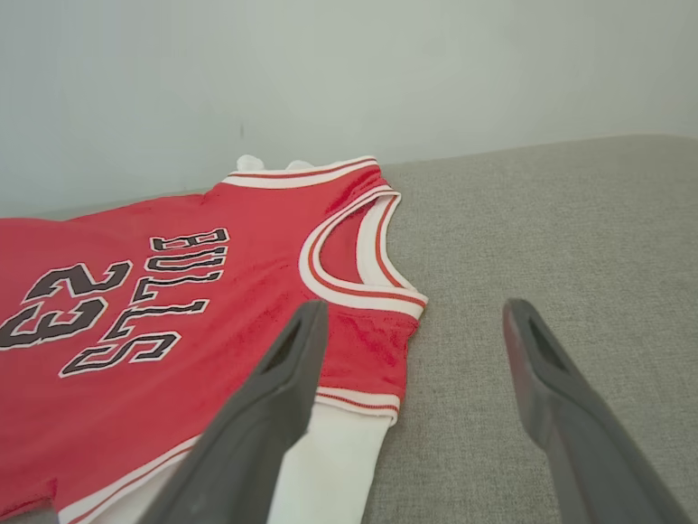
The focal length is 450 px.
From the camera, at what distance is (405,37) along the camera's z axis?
518mm

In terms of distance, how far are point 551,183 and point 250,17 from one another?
0.400 metres

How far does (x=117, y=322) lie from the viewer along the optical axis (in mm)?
310

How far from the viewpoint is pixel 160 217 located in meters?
0.427

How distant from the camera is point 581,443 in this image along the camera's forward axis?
6.8cm

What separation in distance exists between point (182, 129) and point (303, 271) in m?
0.420

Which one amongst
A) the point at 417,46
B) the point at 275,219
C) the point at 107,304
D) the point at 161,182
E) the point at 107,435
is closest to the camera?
the point at 107,435

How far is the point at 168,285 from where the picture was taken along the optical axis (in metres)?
0.330

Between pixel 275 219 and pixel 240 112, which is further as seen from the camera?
pixel 240 112

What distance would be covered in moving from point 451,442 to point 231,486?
0.153 m

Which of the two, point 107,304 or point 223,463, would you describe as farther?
point 107,304

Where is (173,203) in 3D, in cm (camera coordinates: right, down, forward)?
(-15.7, -5.3, 43.8)

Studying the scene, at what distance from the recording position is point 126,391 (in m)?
0.260

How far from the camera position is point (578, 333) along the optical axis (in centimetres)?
22.2

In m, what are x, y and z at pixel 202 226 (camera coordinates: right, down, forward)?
(-0.120, -0.030, 0.397)

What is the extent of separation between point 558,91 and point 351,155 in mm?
283

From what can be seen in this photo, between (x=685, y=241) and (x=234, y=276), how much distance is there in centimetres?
30.6

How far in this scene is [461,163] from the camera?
16.36 inches

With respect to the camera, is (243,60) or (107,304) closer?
(107,304)

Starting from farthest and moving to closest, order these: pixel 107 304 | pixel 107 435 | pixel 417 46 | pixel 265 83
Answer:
pixel 265 83
pixel 417 46
pixel 107 304
pixel 107 435

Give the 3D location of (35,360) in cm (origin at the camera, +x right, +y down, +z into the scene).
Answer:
(-19.1, 6.0, 30.3)

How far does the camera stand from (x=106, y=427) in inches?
9.56

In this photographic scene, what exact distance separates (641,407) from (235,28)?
56.2cm
